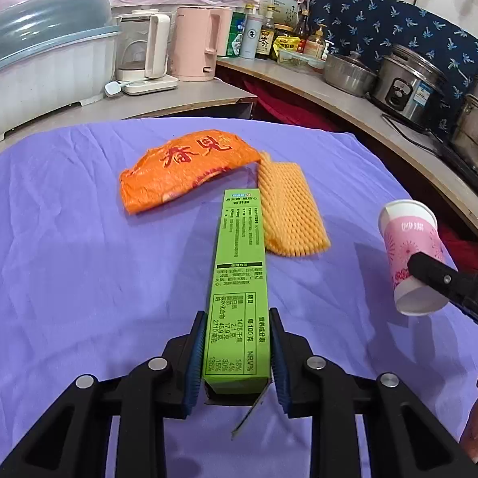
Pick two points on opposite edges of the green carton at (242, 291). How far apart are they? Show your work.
Actual size ≈ 2.9 cm
Edges: (210, 289), (267, 294)
Size in pixels = √((267 − 210)² + (294 − 289)²) = 57 px
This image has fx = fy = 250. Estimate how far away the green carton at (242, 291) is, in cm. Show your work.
Depth = focal length × actual size ÷ size in pixels = 250 × 2.9 ÷ 57 = 12.7 cm
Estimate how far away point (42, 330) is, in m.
0.127
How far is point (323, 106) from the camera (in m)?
0.487
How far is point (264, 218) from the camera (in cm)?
20.7
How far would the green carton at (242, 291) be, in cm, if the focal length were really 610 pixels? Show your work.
Depth = focal length × actual size ÷ size in pixels = 610 × 2.9 ÷ 57 = 31.0 cm
